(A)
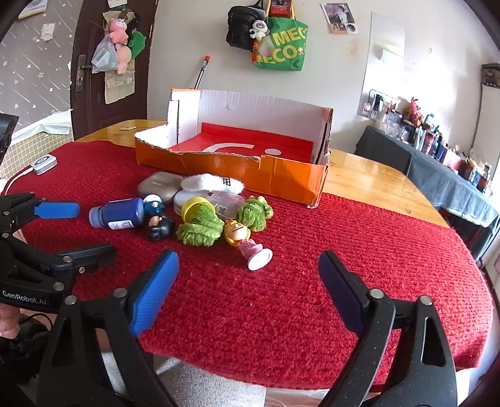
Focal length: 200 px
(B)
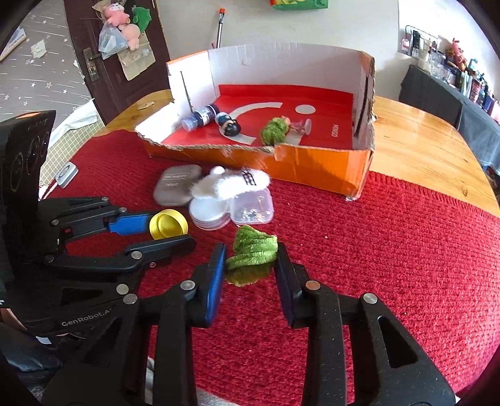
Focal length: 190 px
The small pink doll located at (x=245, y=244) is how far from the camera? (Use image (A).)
Roughly 15.0 cm

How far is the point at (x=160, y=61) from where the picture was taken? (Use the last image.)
Roughly 121.5 cm

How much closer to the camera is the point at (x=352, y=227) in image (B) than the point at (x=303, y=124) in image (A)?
22.2 cm

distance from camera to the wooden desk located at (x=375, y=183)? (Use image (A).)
Roughly 34.1 cm

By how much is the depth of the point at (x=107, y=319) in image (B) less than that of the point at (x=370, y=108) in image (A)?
103.5 cm

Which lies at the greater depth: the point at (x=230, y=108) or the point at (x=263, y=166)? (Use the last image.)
The point at (x=230, y=108)

